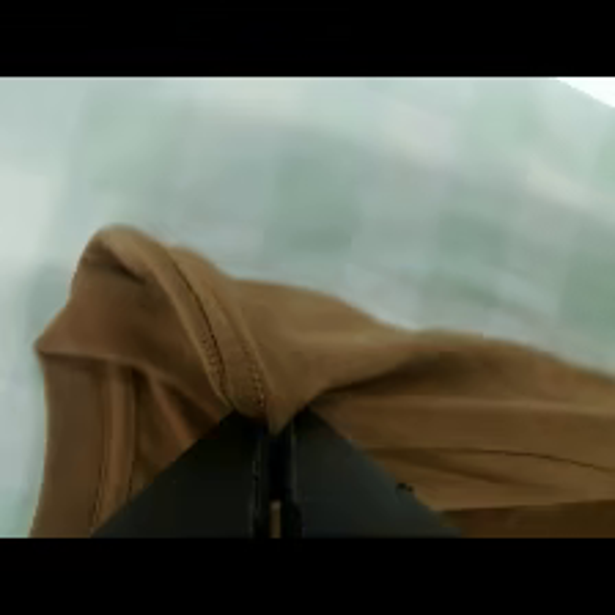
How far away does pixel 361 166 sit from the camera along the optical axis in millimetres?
275

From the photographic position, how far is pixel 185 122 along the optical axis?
0.248 meters

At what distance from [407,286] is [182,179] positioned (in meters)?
0.108

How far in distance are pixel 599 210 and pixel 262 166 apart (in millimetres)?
180

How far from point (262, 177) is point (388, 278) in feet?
0.233

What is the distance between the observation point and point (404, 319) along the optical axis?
0.956 ft

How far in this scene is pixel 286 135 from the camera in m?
0.262

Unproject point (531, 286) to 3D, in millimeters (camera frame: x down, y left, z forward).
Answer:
(-15, -118, 318)

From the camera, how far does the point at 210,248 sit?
256mm

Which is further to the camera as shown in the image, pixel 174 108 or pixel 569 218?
pixel 569 218

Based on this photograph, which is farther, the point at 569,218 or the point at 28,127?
the point at 569,218

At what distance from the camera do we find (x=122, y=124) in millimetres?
240

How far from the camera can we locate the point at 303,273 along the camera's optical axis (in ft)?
0.892

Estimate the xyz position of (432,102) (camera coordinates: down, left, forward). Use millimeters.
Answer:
(-93, -63, 283)

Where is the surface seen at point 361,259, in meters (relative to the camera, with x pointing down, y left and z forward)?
(-0.025, -0.032, 0.280)

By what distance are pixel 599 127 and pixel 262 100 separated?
171mm

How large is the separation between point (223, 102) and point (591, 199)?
0.189 meters

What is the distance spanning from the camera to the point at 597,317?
334mm

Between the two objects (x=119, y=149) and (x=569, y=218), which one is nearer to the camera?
(x=119, y=149)

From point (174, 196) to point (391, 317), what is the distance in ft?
0.351

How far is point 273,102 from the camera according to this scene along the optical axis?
0.259 m
